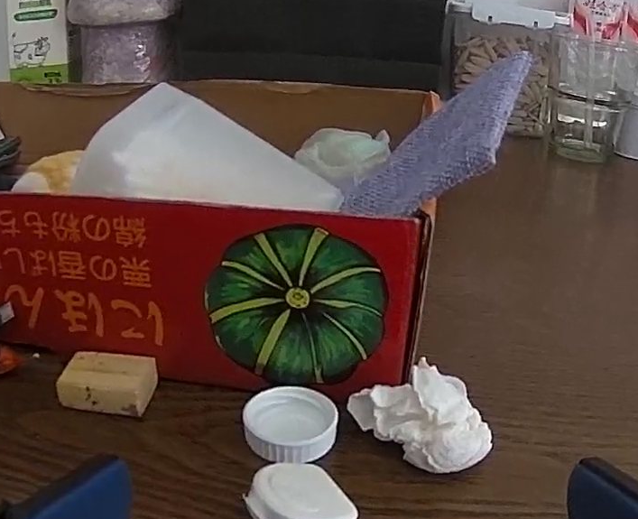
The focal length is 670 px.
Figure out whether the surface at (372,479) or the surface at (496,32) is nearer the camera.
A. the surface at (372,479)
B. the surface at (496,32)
A
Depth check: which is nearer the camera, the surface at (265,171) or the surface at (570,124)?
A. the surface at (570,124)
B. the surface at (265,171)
B
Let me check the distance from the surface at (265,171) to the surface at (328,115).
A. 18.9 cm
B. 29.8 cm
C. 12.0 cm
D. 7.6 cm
A
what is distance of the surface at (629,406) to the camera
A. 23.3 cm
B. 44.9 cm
A
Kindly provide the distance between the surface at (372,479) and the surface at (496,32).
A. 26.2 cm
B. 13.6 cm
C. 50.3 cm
C
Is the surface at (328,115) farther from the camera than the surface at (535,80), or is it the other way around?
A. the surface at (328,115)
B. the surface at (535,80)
B
